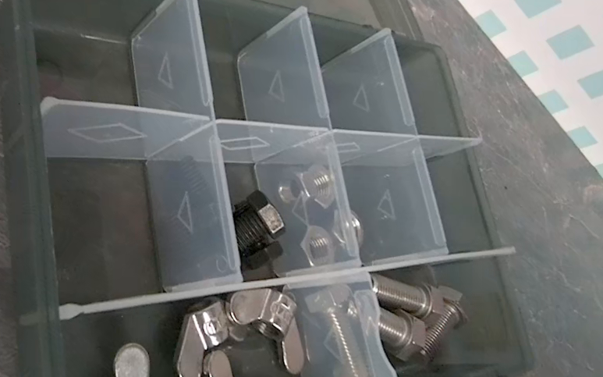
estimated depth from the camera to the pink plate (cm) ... can't see any pink plate
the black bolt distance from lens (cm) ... 26.0
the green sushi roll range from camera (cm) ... not in the image
